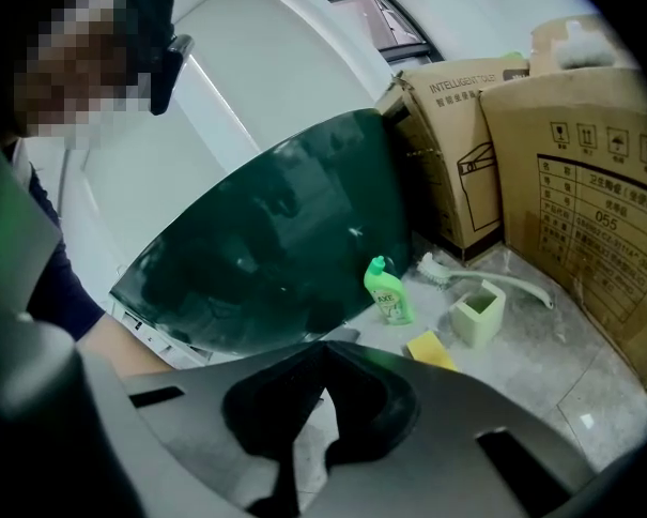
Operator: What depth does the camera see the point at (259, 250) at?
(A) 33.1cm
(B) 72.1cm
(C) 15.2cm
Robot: (A)
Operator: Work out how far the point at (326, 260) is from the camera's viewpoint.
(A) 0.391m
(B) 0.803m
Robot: (A)
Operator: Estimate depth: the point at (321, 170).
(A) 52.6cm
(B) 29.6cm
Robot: (B)
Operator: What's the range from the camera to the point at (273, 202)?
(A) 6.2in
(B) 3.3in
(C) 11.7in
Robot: (C)
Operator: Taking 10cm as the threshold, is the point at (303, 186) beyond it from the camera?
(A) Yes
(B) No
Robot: (A)
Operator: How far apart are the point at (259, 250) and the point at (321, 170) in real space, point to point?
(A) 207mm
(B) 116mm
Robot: (A)
